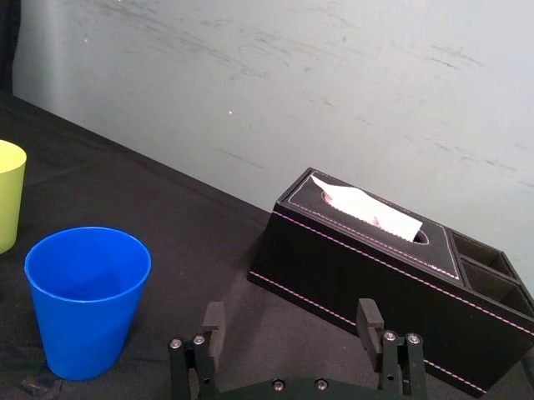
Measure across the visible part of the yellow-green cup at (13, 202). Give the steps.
True span ≈ 8.5 cm
Opposite edges: (13, 144), (13, 245)
Span in the image = 245 - 144 = 101 px
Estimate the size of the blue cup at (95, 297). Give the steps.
True span ≈ 9.1 cm
Opposite edges: (79, 228), (112, 365)
Span in the image = √((112 - 79)² + (365 - 228)²) = 141 px
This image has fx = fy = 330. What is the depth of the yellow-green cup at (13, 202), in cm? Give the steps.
Distance = focal length × true span / span in the image = 330 × 8.5 / 101 = 27.8 cm
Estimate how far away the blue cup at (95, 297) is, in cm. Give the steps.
Distance = focal length × true span / span in the image = 330 × 9.1 / 141 = 21.3 cm
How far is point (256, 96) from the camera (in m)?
0.680
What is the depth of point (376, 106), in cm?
60.9
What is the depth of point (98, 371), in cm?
20.7
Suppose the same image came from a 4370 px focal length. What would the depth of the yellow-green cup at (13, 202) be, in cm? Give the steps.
Distance = focal length × true span / span in the image = 4370 × 8.5 / 101 = 367.8 cm
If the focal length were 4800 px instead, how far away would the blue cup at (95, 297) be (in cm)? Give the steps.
Distance = focal length × true span / span in the image = 4800 × 9.1 / 141 = 309.8 cm
